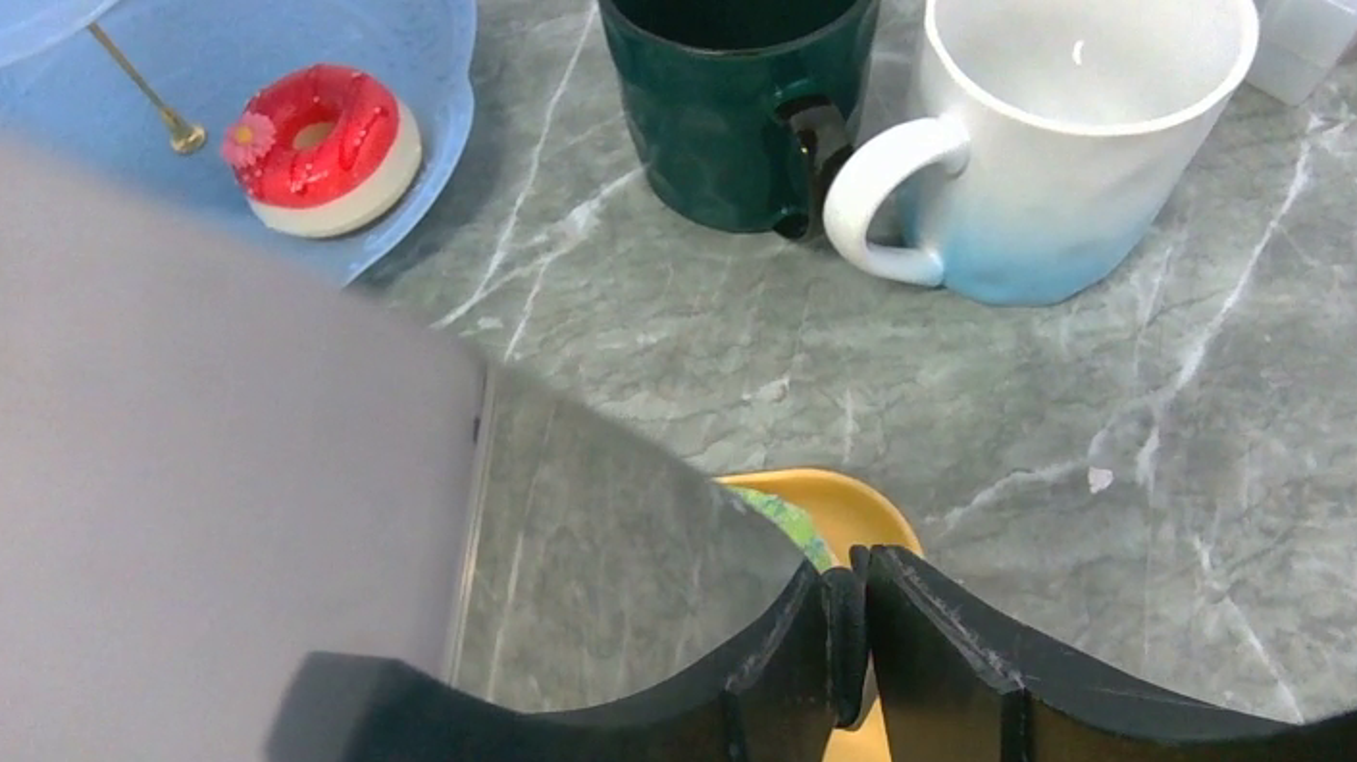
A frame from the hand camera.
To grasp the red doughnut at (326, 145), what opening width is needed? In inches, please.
Probably around 2.6 inches.
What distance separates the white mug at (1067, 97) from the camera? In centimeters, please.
About 27.1 centimeters from the camera.
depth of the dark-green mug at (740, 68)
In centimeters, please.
Roughly 23.5 centimeters.
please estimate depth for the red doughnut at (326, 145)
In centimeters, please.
I'd say 29.8 centimeters.
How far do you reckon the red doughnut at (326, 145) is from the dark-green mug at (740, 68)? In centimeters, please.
It's about 15.9 centimeters.
